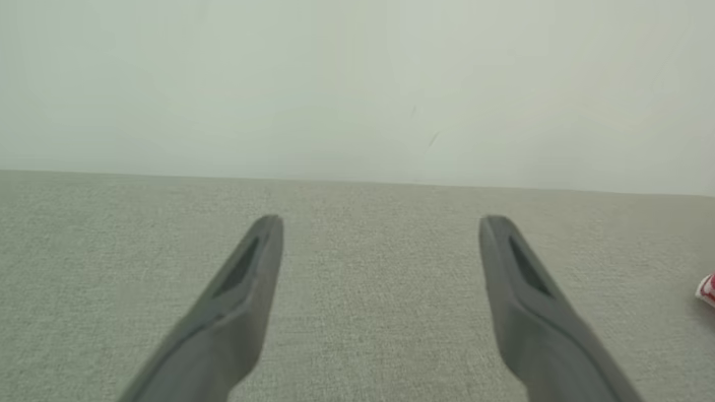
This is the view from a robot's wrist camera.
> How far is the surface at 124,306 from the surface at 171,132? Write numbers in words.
twenty-nine centimetres
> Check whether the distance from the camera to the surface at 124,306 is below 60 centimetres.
yes
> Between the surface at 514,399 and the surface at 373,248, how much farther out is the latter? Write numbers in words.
ten centimetres
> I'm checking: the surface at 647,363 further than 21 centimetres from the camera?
yes
